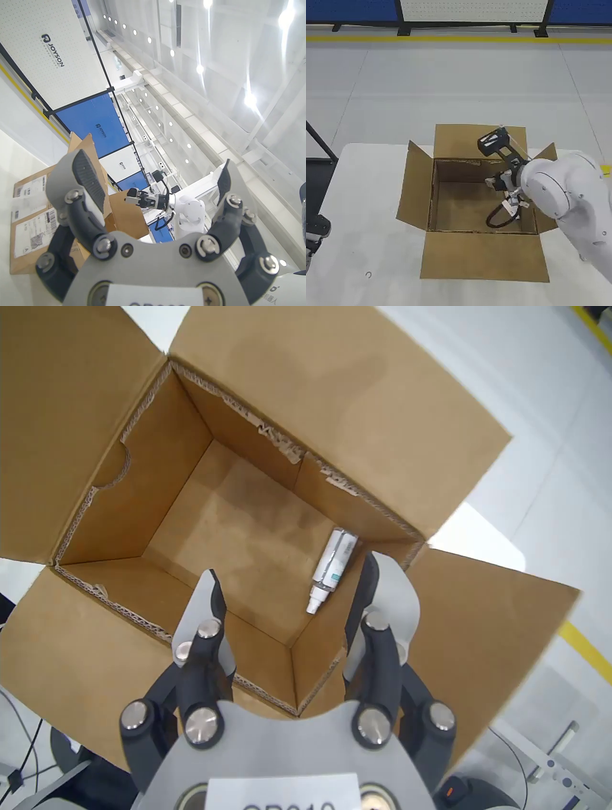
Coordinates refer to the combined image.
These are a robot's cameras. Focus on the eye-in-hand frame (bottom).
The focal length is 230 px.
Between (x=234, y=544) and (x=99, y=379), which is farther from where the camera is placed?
(x=234, y=544)

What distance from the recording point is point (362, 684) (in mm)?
72

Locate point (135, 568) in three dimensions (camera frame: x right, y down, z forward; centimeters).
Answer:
(-23.1, 2.1, 31.6)

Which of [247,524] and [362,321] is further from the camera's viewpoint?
[247,524]

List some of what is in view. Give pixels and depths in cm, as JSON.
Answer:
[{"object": "open box", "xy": [138, 488], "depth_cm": 27.0}, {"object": "spray bottle", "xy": [331, 572], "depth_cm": 35.2}]

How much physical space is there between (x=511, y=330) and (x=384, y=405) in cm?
173.7

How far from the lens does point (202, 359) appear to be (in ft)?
0.659

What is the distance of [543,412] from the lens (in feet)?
3.595

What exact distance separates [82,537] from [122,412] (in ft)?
0.441

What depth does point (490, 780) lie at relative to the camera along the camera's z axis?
117.8cm

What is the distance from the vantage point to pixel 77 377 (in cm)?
15.8

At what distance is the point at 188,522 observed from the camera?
366mm

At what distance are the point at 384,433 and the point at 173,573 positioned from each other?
1.163ft

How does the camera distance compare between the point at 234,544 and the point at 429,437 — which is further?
the point at 234,544

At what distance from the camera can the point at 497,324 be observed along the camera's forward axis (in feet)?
3.430

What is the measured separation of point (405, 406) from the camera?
7.99 inches

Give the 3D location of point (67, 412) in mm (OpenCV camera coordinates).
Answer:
(-187, -114, 166)

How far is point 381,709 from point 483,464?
0.254m
